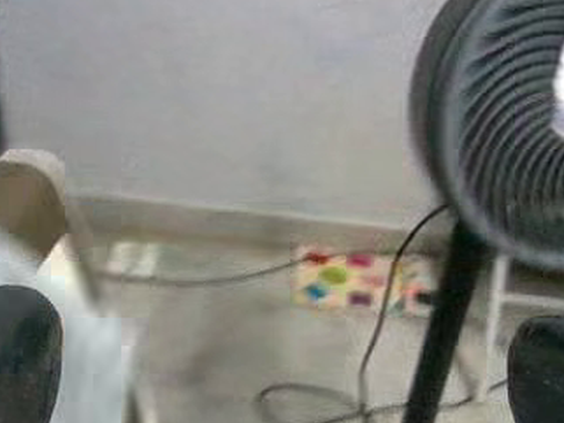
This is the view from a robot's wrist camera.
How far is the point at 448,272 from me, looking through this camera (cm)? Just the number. 71.9
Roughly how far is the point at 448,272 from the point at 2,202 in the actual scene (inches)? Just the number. 20.2
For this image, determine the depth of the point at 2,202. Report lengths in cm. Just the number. 29.5
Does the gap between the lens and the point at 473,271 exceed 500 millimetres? yes
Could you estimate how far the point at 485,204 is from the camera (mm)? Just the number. 558
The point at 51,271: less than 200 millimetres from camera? no
